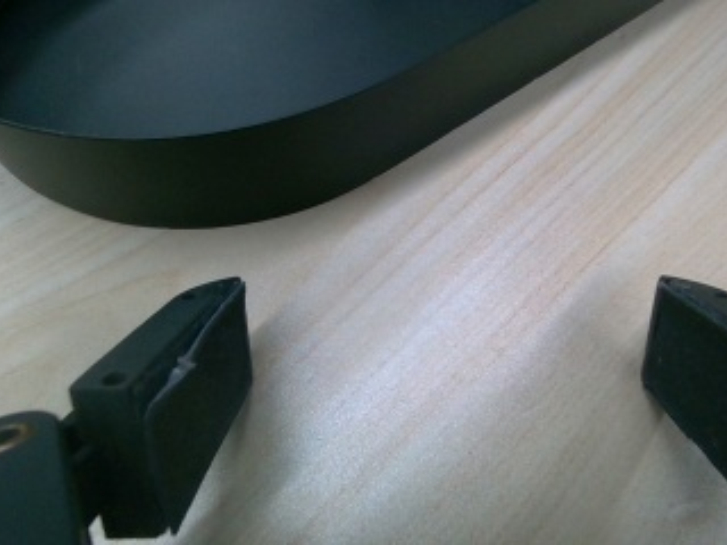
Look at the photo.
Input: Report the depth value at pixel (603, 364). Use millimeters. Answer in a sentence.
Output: The estimated depth of pixel (603, 364) from the camera is 103 millimeters.
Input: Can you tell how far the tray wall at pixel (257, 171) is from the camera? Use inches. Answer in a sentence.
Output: The camera is separated from the tray wall at pixel (257, 171) by 4.3 inches.
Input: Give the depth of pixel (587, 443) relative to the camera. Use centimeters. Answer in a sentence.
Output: The distance between the lens and pixel (587, 443) is 9.6 centimeters.
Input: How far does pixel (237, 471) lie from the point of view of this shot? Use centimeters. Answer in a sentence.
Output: Measured from the camera, pixel (237, 471) is 9.8 centimeters away.
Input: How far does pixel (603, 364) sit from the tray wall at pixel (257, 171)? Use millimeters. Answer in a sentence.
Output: The real-world distance between the tray wall at pixel (257, 171) and pixel (603, 364) is approximately 86 millimeters.
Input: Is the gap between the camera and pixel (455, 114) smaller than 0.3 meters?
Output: yep
